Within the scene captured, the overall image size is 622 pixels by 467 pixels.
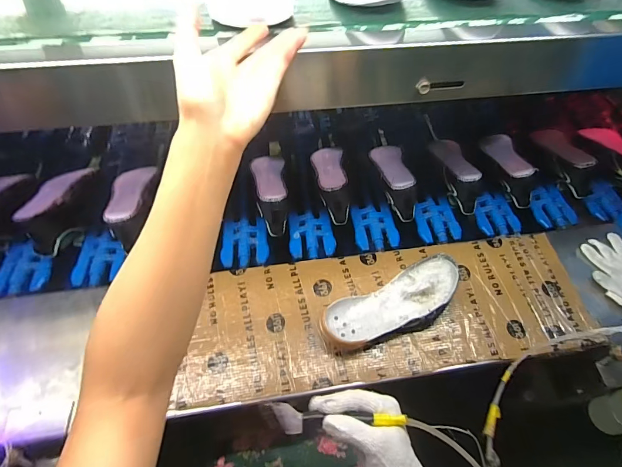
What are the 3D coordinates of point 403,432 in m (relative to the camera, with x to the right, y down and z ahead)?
(0.108, 0.228, 0.396)

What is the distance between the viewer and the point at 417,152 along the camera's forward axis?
0.94 meters

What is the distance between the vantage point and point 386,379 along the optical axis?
1.806ft

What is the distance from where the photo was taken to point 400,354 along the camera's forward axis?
567 mm

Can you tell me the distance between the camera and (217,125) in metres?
0.31

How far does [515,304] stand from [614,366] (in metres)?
0.19

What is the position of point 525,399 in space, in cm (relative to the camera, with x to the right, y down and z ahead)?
(66.1, 50.9, 101.9)

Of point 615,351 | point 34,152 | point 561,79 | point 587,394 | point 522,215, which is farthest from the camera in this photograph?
point 34,152

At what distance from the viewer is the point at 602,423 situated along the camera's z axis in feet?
1.96

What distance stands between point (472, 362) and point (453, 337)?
1.85 inches

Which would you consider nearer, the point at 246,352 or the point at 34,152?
the point at 246,352

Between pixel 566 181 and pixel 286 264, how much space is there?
66.1 cm

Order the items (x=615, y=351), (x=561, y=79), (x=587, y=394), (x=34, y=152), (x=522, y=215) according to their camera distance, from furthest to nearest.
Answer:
(x=34, y=152), (x=561, y=79), (x=522, y=215), (x=587, y=394), (x=615, y=351)

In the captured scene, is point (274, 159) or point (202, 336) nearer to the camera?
point (202, 336)

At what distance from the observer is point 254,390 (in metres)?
0.55

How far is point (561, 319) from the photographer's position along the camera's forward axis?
577mm

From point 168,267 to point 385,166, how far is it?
571mm

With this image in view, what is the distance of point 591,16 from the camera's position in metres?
0.43

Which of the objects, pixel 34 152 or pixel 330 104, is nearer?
pixel 330 104

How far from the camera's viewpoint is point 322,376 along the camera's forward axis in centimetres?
55.8

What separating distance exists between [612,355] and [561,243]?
223 mm

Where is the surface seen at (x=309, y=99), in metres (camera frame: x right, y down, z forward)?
(0.000, -0.305, 0.806)

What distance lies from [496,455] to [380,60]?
0.98 m
